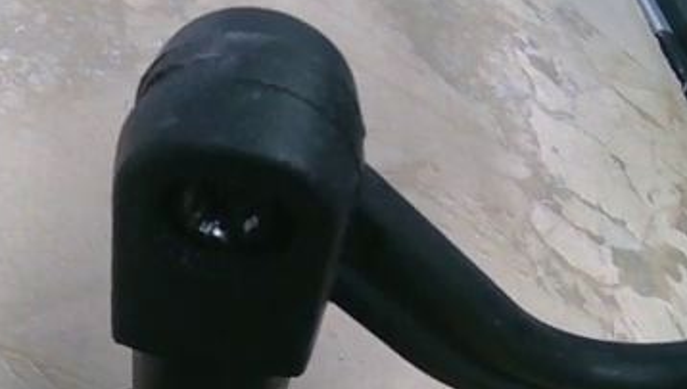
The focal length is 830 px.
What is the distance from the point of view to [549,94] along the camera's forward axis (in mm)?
416

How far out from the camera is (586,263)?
1.108 feet

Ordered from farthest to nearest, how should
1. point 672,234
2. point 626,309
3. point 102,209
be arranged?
point 672,234 > point 626,309 > point 102,209

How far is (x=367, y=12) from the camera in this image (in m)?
0.40

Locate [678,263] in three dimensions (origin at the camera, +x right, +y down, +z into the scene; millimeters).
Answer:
(141, 30, 365)

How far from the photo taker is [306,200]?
0.233ft

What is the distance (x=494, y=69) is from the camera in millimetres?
410

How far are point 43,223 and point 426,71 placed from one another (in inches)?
7.92

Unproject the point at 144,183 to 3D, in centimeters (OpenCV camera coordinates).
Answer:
(-1.7, -0.1, 6.9)

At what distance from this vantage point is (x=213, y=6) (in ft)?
1.15

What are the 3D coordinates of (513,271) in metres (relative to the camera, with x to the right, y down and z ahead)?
(0.063, 0.029, 0.315)

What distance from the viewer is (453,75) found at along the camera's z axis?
15.40 inches

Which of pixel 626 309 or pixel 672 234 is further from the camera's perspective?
pixel 672 234

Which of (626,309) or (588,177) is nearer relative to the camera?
(626,309)

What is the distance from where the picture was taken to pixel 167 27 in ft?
1.08

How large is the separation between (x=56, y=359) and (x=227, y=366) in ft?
0.47

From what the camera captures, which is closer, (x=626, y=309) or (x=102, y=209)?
(x=102, y=209)

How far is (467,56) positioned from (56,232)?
0.23m

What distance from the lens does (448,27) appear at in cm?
41.9

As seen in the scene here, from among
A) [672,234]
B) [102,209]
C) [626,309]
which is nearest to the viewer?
[102,209]

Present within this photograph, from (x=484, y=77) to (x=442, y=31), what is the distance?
0.03 meters

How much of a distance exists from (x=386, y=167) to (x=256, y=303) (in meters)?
0.25
